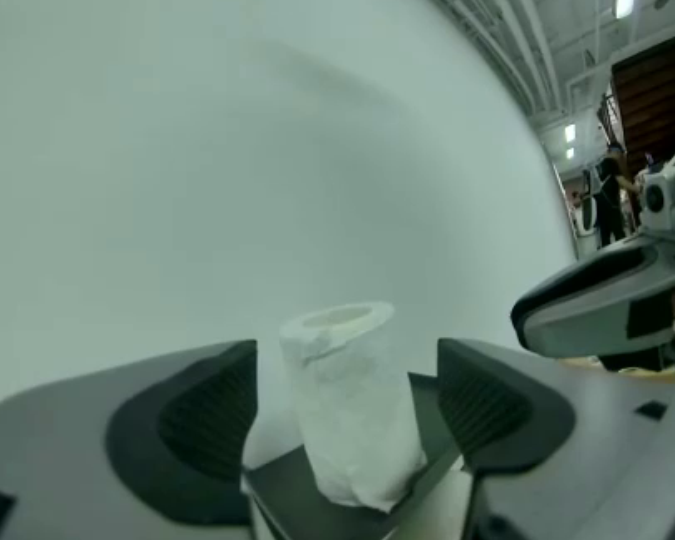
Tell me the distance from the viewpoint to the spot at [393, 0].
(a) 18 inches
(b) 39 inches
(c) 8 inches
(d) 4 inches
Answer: (a) 18 inches
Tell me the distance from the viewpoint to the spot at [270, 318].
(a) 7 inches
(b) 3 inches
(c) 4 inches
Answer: (a) 7 inches
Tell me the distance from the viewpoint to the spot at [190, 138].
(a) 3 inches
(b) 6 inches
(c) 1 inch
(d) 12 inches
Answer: (b) 6 inches
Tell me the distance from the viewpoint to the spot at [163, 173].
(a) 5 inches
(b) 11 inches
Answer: (a) 5 inches
